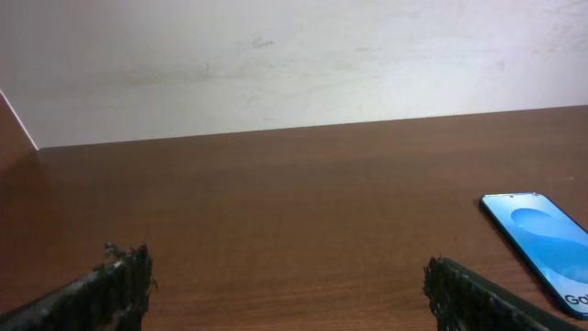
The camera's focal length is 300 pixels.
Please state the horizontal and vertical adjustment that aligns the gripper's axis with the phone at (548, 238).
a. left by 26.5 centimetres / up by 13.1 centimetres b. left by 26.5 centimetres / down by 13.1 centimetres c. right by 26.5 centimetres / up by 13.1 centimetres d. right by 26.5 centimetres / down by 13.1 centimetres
d
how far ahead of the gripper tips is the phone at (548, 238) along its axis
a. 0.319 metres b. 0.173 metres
b
